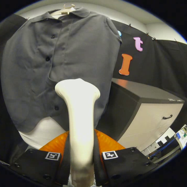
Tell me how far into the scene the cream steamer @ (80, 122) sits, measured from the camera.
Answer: Roughly 11.4 centimetres.
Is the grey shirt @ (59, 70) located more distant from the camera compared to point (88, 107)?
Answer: Yep.
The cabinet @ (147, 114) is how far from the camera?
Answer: Roughly 21.4 centimetres.
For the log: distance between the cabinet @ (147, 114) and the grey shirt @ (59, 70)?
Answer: Roughly 31.4 centimetres.
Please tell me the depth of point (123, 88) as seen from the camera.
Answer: Roughly 25.6 centimetres.
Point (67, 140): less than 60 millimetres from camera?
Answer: Nope.
